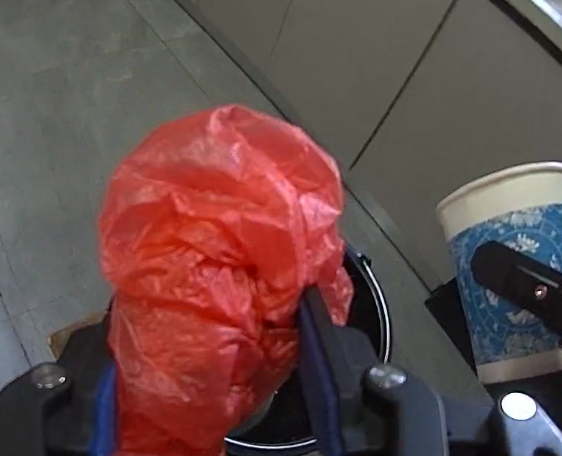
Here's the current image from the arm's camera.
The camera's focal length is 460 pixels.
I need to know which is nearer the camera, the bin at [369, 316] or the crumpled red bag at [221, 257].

The crumpled red bag

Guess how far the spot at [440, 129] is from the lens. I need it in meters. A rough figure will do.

1.05 m

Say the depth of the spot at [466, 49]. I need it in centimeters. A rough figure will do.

90 cm

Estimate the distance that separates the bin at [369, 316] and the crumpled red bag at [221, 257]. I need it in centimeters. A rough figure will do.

36 cm

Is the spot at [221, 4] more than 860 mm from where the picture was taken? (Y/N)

Y

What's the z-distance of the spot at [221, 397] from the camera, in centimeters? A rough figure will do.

9 cm

